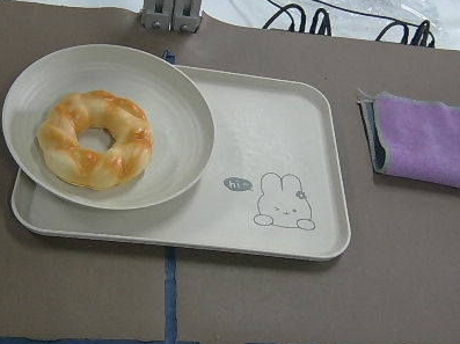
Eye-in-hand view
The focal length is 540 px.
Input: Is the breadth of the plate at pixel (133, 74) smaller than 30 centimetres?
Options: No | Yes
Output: Yes
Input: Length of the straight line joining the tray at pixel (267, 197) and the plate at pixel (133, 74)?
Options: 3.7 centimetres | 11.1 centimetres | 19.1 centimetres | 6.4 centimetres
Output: 19.1 centimetres
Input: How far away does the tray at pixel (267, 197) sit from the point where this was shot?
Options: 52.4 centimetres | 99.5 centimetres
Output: 52.4 centimetres
